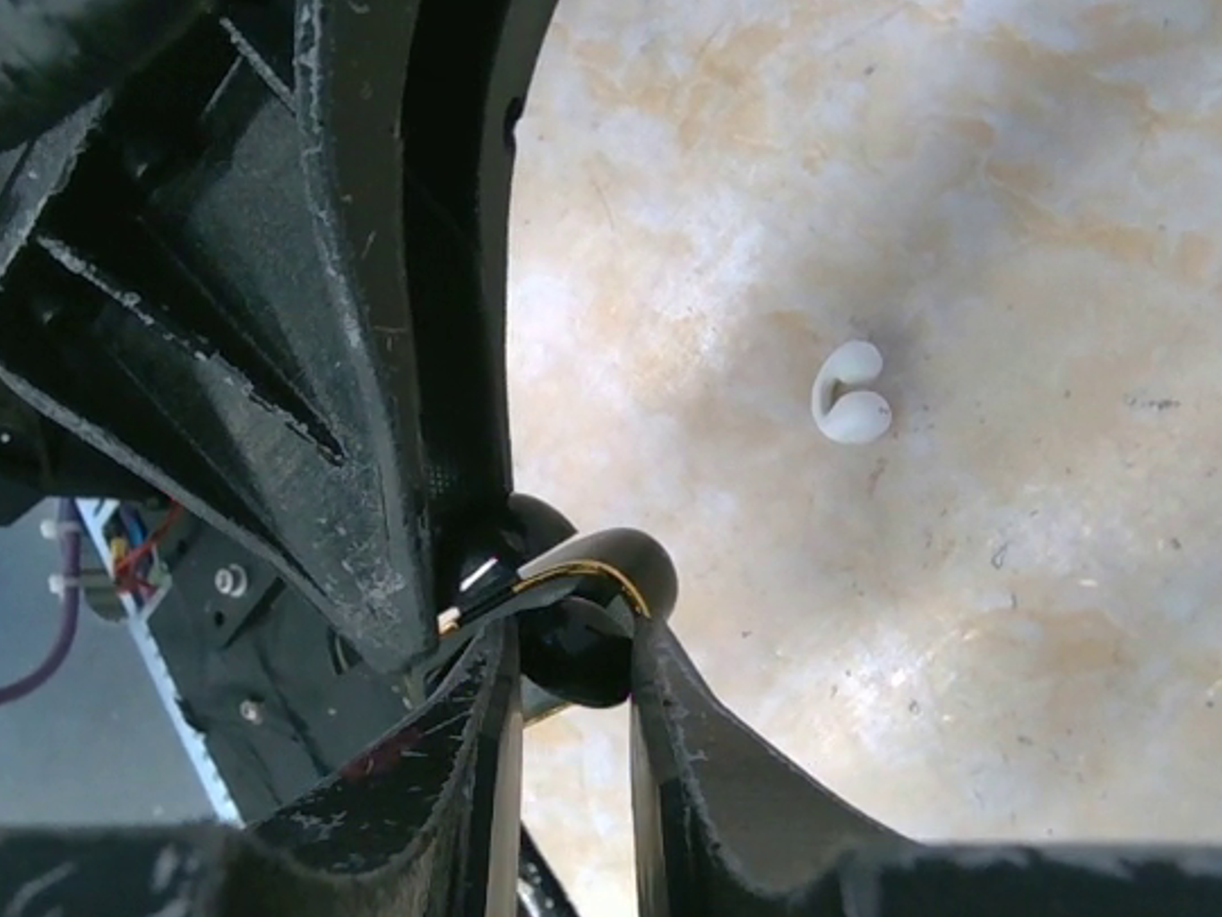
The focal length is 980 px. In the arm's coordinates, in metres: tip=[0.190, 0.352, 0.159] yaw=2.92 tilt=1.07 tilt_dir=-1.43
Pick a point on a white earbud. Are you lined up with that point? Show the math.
White earbud: at (852, 415)
Going straight down, the gripper lands at: (875, 615)
Gap right in the image ≈ -0.001 m
Gap up in the image ≈ 0.053 m
Image right, in the arm's axes = (cos(yaw), sin(yaw)) = (cos(2.92), sin(2.92)) = (-0.976, 0.220)
Image up, in the arm's axes = (-sin(yaw), cos(yaw)) = (-0.220, -0.976)
Move = gap right × image right + gap up × image up = -0.001 × (-0.976, 0.220) + 0.053 × (-0.220, -0.976) = (-0.011, -0.052) m
Goal = tip + move = (0.190, 0.352) + (-0.011, -0.052) = (0.179, 0.300) m
Distance to move = √((-0.011)² + (-0.052)²) = 0.053 m
Lined up (within 0.02 m)? 0.053 ≥ 0.02, so no
